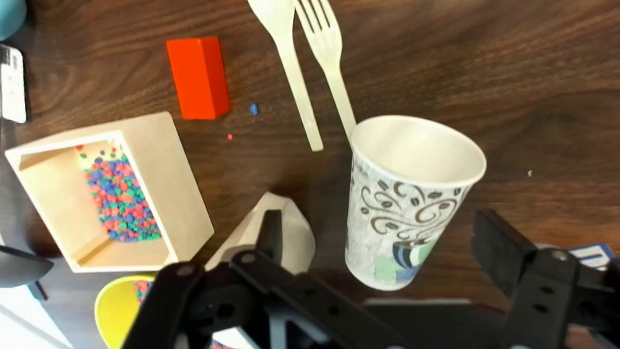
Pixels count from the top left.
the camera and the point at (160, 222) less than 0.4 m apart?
yes
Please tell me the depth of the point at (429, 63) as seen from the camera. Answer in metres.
0.251 m
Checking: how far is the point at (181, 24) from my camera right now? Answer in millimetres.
286 mm
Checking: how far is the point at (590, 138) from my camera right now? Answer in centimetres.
24.5 cm
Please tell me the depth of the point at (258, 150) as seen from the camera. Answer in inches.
12.5 in
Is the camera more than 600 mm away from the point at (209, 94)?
no
